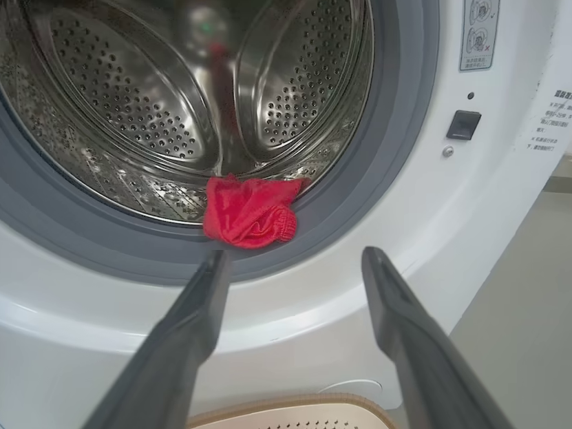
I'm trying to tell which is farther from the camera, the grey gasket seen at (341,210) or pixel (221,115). pixel (221,115)
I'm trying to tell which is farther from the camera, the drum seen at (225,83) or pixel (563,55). the drum seen at (225,83)
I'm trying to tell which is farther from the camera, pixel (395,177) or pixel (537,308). pixel (537,308)
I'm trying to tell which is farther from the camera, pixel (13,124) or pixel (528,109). pixel (13,124)
